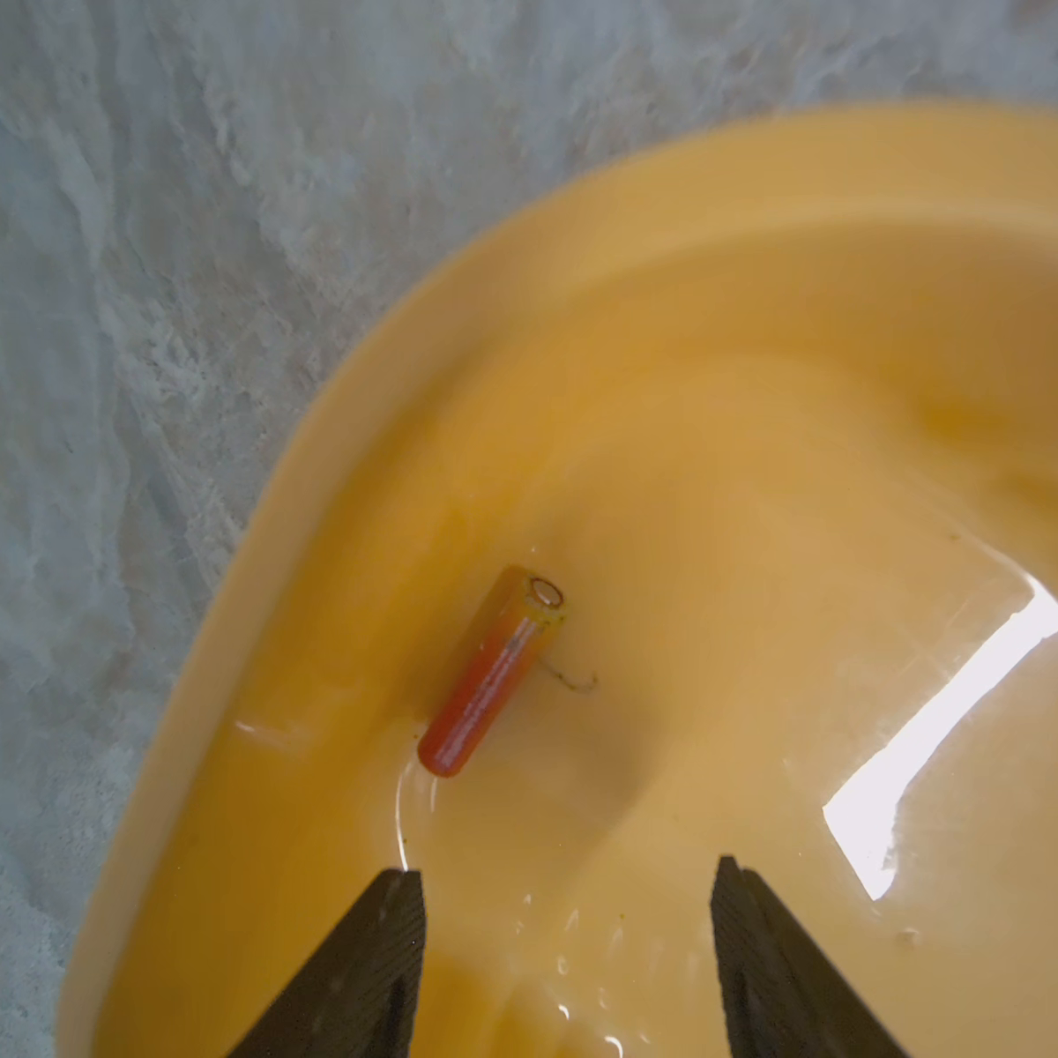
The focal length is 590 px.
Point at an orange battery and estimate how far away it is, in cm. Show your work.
Position in the image: (520, 619)
Edge pixels: (431, 771), (543, 578)
Size in pixels = sqrt((543 - 431)^2 + (771 - 578)^2) = 223 px
Real size: about 4.2 cm
Depth = focal length * real size / size in pixels = 590 * 4.2 / 223 = 11.1 cm
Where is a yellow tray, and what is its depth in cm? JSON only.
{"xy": [1044, 765], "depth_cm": 9.7}
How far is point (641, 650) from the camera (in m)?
0.105
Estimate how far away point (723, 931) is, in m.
0.089
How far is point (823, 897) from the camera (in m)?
0.115
